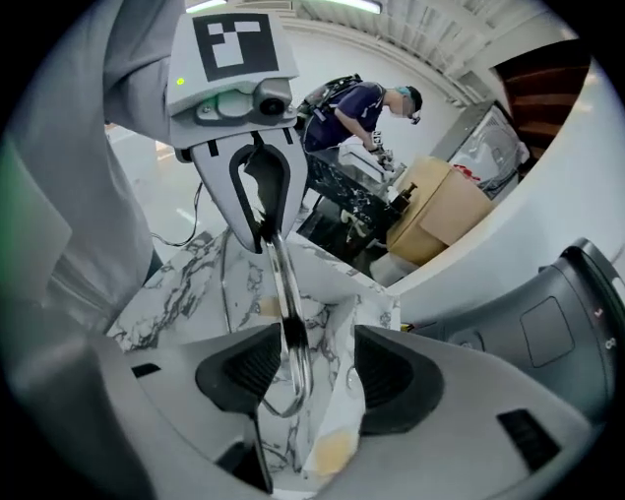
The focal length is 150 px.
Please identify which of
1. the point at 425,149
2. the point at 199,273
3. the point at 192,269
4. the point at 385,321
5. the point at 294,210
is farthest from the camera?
the point at 425,149

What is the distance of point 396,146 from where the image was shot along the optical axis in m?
2.058

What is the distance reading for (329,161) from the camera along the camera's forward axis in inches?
24.14

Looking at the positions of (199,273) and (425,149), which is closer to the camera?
(199,273)

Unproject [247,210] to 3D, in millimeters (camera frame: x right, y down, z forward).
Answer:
(-53, -32, 113)

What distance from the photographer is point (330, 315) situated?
0.427 metres

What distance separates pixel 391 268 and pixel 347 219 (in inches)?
25.41

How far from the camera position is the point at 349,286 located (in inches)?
13.68

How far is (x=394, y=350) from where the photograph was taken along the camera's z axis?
0.062 meters

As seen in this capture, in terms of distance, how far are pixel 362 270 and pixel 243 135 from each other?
1.254m

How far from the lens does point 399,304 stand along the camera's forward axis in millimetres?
334

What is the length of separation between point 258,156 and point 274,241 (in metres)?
0.083

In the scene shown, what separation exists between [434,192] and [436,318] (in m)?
0.702

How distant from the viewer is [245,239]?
0.388ft

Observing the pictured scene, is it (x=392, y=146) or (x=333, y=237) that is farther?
(x=392, y=146)

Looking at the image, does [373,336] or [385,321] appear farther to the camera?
[385,321]

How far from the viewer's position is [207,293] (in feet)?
1.023

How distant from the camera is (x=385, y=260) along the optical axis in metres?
1.112

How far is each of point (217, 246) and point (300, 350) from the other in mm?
263

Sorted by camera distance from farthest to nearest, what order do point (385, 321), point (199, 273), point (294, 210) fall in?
1. point (385, 321)
2. point (199, 273)
3. point (294, 210)

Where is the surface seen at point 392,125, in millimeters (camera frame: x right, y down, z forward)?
(1321, -2098, 1871)

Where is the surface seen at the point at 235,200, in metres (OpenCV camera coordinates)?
(-0.060, -0.039, 0.106)

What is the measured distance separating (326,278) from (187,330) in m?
0.352
